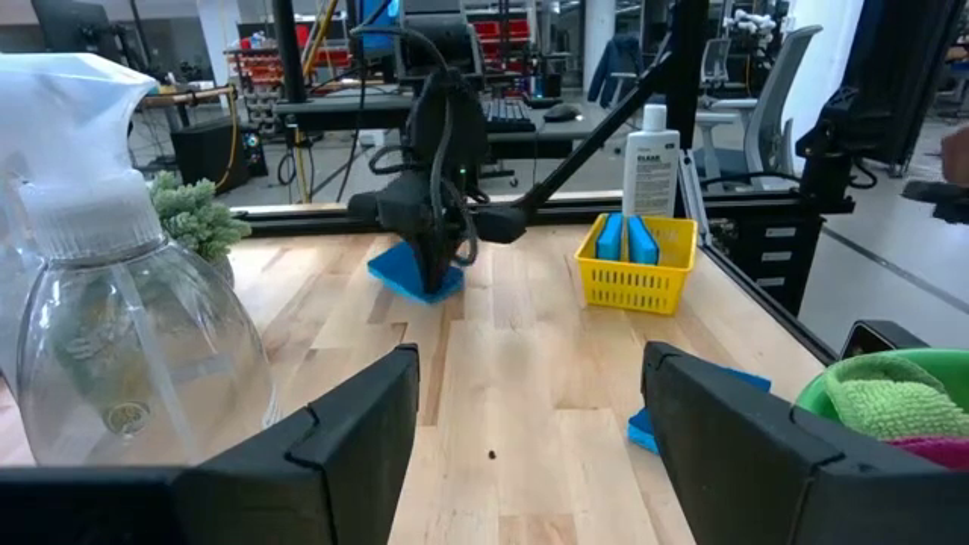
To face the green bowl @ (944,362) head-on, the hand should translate 7 in right and 2 in down.
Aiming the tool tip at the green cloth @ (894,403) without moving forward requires 4 in right and 1 in down.
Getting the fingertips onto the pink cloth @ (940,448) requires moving 5 in right, 1 in down and 1 in forward.
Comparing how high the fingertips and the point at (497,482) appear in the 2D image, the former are higher.
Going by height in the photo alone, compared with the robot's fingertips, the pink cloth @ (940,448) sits lower.
